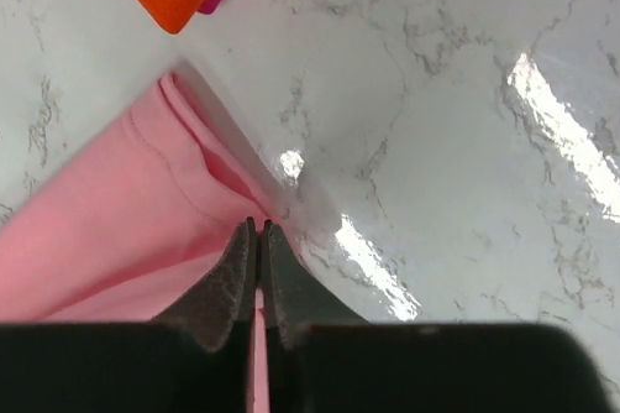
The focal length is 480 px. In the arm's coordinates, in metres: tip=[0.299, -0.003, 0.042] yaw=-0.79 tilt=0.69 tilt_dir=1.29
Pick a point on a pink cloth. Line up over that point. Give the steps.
Pink cloth: pixel (125, 229)
Spot straight below the gripper: (293, 203)
Offset right in the image ~ -0.073 m
Offset up in the image ~ -0.019 m
Image right, in the arm's axes = (cos(yaw), sin(yaw)) = (cos(-0.79), sin(-0.79)) = (0.704, -0.710)
Image up, in the arm's axes = (-sin(yaw), cos(yaw)) = (0.710, 0.704)
Move = offset right * image right + offset up * image up = -0.073 * (0.704, -0.710) + (-0.019) * (0.710, 0.704) = (-0.065, 0.038) m
New position = tip + move = (0.299, -0.003) + (-0.065, 0.038) = (0.234, 0.035) m
Length of the move = sqrt((-0.065)**2 + 0.038**2) = 0.075 m
Lined up before the move (within 0.02 m)? 0.075 >= 0.02, so no
